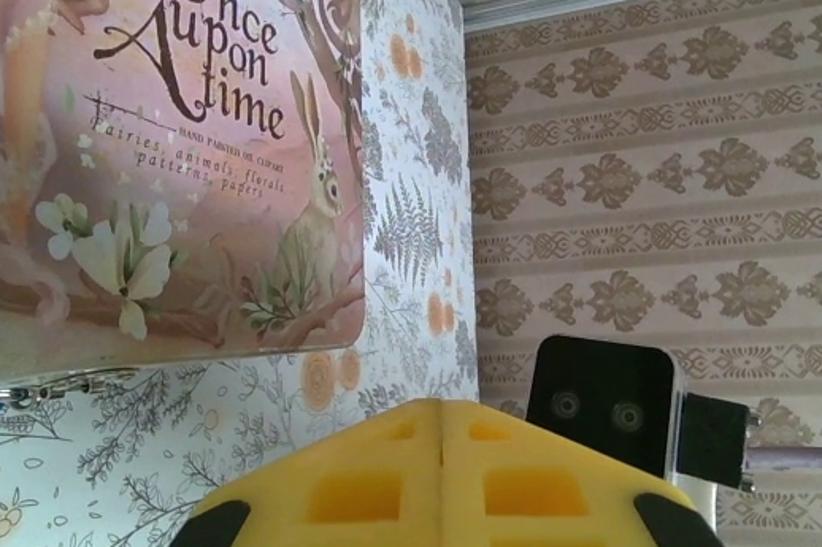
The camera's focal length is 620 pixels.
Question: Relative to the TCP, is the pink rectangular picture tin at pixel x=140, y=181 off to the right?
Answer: No.

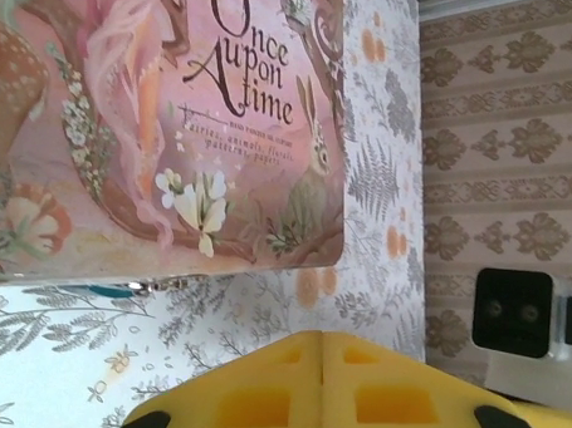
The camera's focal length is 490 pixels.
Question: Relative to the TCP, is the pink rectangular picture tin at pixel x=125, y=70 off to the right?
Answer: No.

